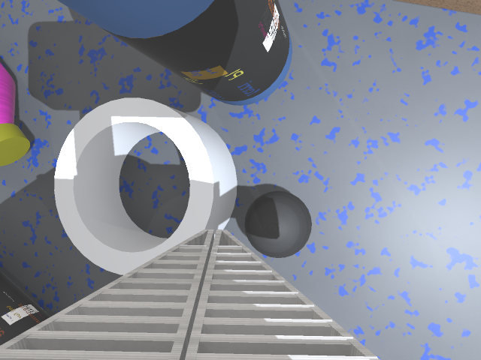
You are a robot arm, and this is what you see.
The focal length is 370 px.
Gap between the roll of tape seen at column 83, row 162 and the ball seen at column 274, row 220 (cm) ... 1.4
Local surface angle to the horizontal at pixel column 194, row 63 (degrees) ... 90
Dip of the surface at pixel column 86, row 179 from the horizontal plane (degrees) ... 90
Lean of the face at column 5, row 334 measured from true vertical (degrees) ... 28
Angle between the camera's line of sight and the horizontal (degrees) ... 75
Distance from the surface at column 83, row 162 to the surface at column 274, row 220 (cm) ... 12.3
